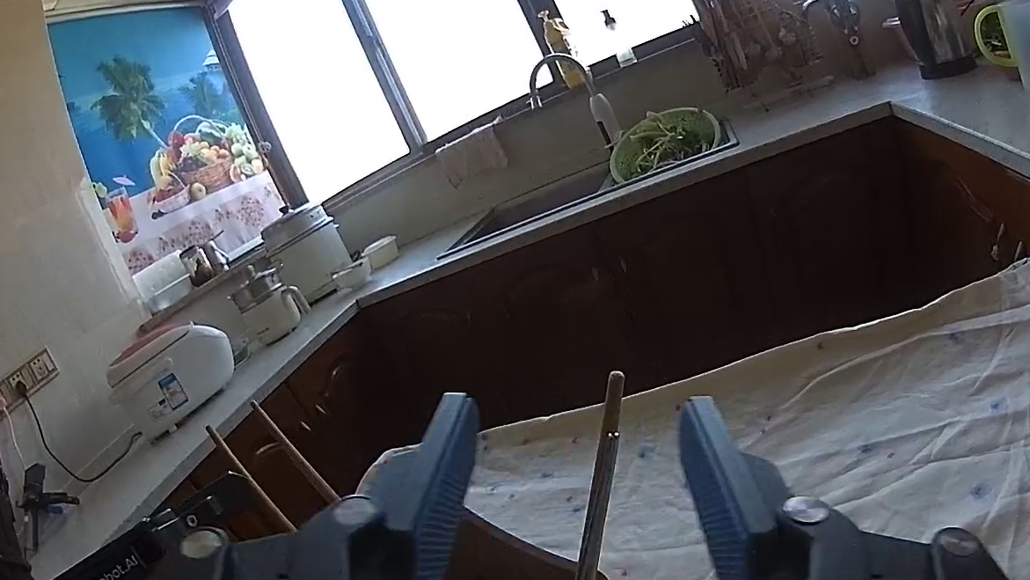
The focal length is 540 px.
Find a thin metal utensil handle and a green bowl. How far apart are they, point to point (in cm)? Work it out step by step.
Thin metal utensil handle: pixel (607, 451), depth ≈ 15.9 cm
Green bowl: pixel (637, 141), depth ≈ 143.5 cm
Difference across the image ≈ 42.9 cm
Depth difference = 143.5 − 15.9 = 127.6 cm
Total distance = √(difference across the image² + depth difference²) = √(42.9² + 127.6²) = 134.6 cm
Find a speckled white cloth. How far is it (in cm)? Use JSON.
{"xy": [1027, 411], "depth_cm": 26.9}
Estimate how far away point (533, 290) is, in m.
1.313
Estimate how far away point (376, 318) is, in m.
1.449
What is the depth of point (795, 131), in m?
1.041
